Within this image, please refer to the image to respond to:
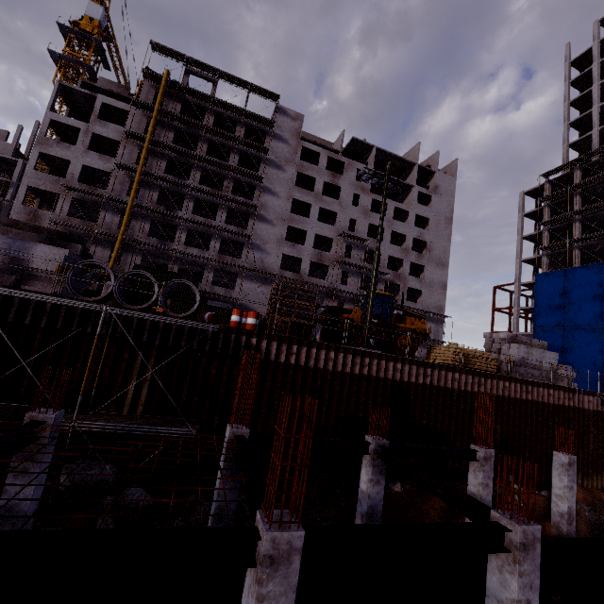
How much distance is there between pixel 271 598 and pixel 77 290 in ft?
44.0

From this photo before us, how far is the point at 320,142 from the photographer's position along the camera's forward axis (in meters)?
48.4

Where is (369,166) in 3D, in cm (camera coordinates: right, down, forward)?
(1052, -2112, 4709)

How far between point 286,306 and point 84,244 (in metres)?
11.4

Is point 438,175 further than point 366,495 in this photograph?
Yes

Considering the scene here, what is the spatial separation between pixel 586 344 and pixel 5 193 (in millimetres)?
92504

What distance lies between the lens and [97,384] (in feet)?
38.9

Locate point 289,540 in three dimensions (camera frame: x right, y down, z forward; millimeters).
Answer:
(-184, 3437, 4355)

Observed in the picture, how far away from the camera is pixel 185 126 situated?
37562 millimetres

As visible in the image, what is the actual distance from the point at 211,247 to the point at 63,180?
54.7ft

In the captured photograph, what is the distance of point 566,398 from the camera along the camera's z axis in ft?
66.5

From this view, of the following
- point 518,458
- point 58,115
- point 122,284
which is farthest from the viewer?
point 58,115

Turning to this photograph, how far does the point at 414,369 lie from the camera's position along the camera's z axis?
54.3ft

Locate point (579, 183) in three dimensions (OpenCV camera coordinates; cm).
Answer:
(3788, -1614, 4116)

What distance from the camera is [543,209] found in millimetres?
47906

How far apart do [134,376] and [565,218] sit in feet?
184

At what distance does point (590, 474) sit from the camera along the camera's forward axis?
20266 mm

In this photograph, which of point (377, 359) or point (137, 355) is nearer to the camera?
point (137, 355)

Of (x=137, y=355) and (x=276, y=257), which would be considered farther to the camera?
(x=276, y=257)

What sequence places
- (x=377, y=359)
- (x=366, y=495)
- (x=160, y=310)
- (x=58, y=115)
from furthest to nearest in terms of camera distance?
(x=58, y=115)
(x=160, y=310)
(x=377, y=359)
(x=366, y=495)

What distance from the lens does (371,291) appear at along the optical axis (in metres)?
17.1

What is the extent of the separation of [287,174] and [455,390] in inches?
1368

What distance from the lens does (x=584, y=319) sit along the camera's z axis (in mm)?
37375
